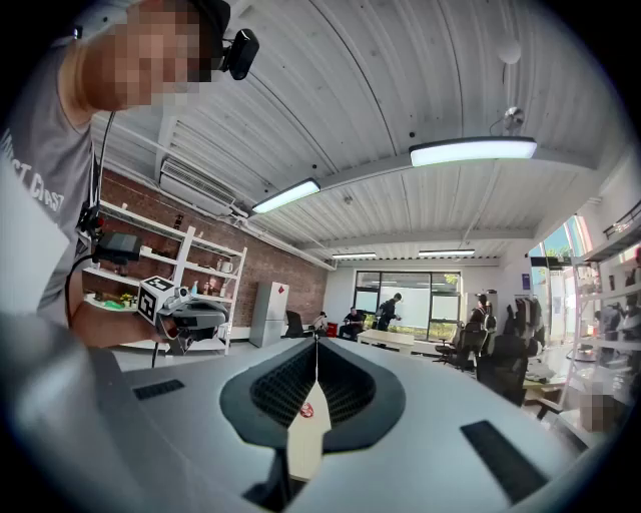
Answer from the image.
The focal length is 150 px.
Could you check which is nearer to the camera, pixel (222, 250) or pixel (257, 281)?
Pixel (222, 250).
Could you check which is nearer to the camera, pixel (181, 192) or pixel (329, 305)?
Pixel (181, 192).
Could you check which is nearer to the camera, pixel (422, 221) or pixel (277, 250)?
Pixel (422, 221).
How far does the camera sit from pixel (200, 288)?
241 centimetres.
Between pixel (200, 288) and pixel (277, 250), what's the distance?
205 centimetres.
